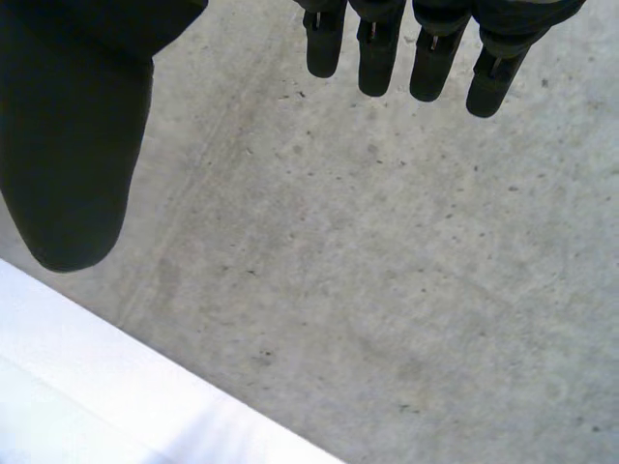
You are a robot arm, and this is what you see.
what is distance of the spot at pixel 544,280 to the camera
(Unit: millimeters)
513 mm
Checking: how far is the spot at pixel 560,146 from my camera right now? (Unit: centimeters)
51.4 cm
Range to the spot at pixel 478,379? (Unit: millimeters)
516 mm
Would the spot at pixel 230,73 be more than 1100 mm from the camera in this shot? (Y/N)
N
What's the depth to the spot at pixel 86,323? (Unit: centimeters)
52.8 cm
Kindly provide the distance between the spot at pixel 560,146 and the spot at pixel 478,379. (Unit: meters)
0.337 m
